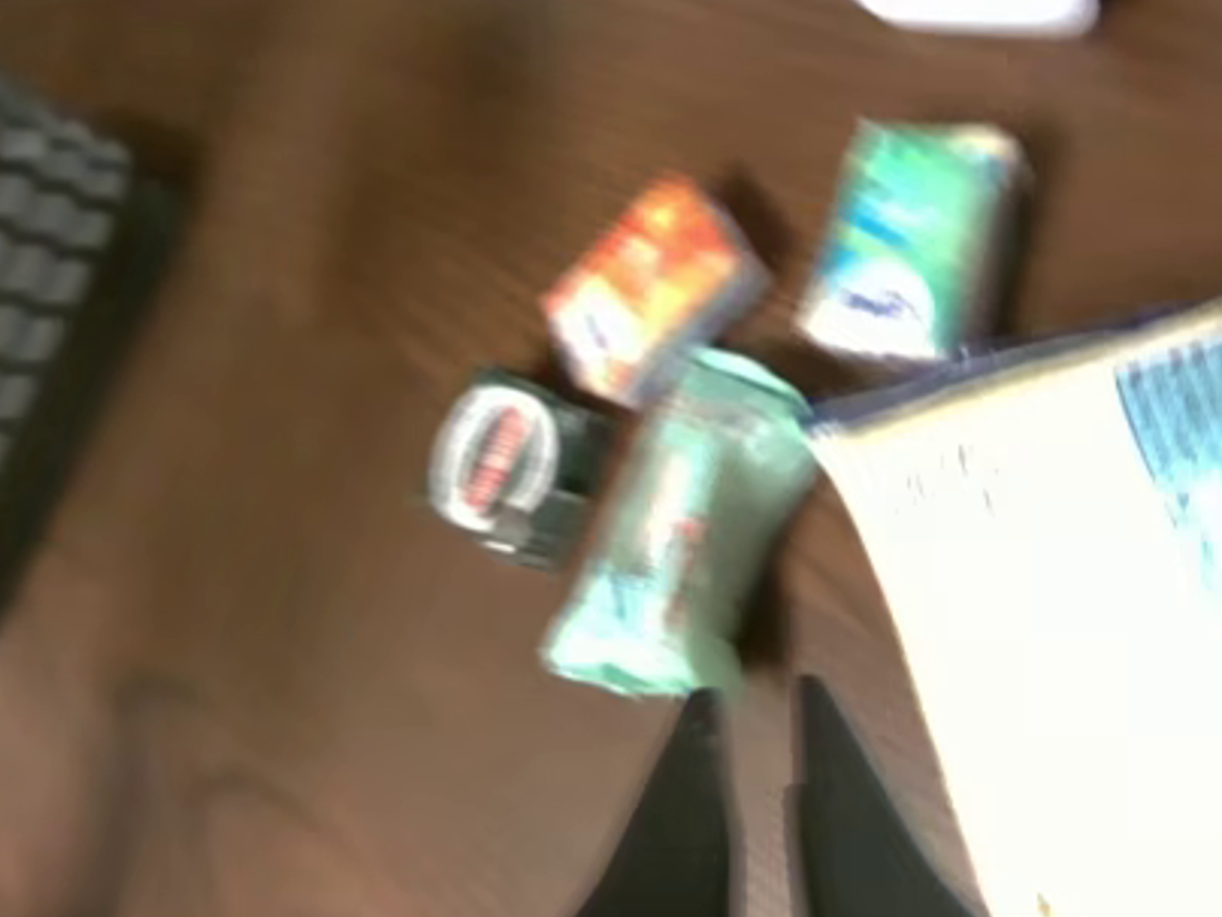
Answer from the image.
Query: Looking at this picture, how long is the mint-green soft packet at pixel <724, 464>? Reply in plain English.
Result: Physically, the mint-green soft packet at pixel <724, 464> is about 111 mm in length.
